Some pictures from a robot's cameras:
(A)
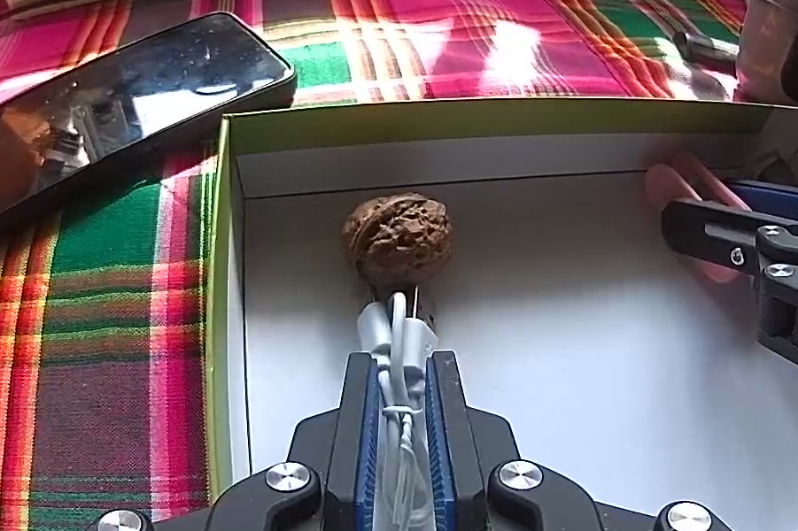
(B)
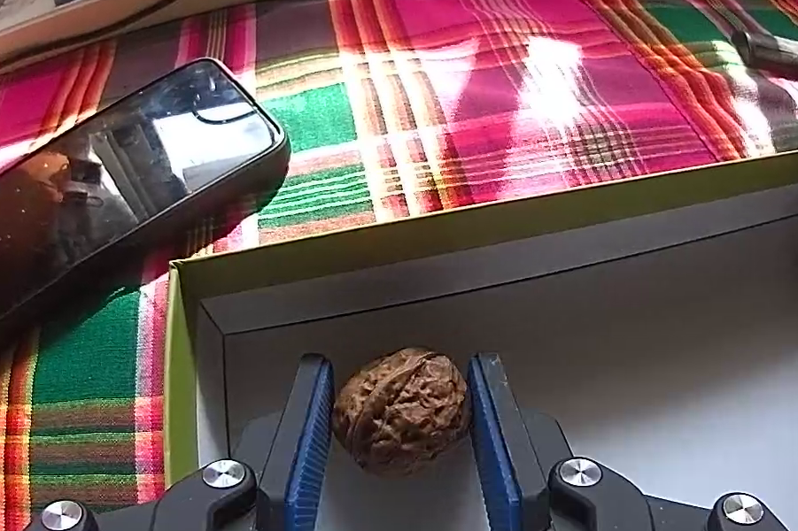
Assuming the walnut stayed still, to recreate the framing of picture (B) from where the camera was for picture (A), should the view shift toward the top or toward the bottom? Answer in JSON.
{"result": "toward the top"}

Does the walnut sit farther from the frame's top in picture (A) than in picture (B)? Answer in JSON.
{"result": "no"}

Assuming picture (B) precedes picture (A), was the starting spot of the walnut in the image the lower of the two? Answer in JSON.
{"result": "yes"}

